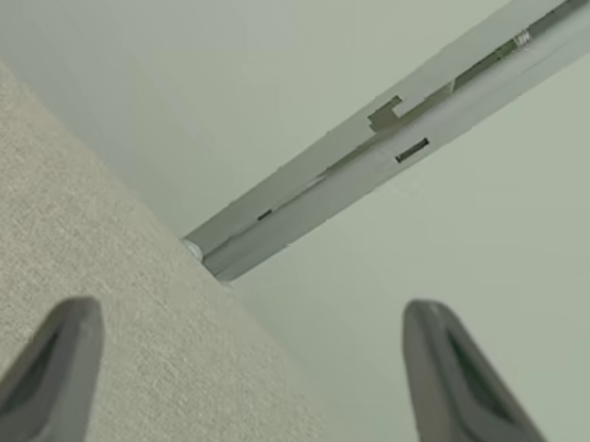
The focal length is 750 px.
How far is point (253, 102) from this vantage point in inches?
28.40

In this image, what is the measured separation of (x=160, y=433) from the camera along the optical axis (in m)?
0.317

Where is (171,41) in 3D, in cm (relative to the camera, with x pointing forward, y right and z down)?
(69.0, -11.3, -16.4)

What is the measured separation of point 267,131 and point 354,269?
184 millimetres

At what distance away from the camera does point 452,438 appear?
0.083m

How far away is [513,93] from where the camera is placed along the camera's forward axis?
2.395ft

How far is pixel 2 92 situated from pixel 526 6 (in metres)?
0.480

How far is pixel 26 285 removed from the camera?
0.991 feet

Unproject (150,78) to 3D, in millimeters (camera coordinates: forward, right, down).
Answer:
(706, -136, -134)

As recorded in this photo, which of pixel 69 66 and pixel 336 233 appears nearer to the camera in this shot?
pixel 69 66

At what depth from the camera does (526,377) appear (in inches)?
34.70

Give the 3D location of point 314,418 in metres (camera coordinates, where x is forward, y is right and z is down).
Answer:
(0.475, 0.013, 0.128)

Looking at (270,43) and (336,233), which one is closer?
(270,43)

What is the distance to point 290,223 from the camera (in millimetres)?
789

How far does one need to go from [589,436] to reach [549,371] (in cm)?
12.2

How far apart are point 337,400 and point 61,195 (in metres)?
0.601

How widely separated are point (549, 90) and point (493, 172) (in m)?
0.092

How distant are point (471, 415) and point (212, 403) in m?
0.299

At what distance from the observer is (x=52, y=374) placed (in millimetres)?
86

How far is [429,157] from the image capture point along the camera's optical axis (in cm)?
75.8
